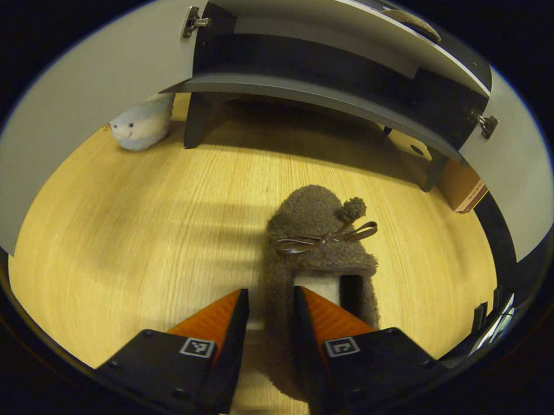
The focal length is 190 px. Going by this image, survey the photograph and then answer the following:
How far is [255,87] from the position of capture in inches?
7.14

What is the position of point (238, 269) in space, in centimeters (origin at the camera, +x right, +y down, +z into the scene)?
(-3.8, 6.9, 17.4)

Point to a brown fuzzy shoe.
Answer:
(314, 230)

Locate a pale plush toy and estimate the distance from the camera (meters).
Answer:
(142, 127), 0.223 meters

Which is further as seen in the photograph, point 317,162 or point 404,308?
point 317,162

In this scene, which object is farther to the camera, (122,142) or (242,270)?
(122,142)

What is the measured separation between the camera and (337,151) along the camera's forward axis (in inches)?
13.57

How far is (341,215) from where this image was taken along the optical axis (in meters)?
0.15

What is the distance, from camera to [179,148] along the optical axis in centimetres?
27.4

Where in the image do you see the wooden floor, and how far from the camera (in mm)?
[139,230], 175 mm

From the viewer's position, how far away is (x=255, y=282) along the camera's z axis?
0.17 meters

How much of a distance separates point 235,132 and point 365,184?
0.843 ft

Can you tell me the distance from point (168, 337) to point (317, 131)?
440mm

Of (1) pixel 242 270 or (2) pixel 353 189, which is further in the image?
(2) pixel 353 189

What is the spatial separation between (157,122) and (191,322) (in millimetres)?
316

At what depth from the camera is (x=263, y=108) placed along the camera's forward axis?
0.41 m

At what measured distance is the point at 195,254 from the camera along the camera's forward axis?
6.87 inches

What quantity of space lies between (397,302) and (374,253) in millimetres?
84

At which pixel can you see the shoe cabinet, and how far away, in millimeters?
(305,94), 188 millimeters

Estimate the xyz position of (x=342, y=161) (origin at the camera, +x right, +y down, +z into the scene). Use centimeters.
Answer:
(12.0, -9.5, 32.6)

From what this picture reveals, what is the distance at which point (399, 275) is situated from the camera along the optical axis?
0.20 m
